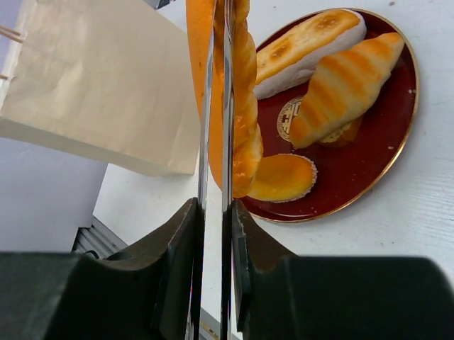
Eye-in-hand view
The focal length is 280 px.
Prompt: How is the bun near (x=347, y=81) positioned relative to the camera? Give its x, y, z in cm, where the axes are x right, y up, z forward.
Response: [12.4, 9.6, 28.3]

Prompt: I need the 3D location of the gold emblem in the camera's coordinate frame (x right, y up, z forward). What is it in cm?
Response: [9.2, 9.3, 41.1]

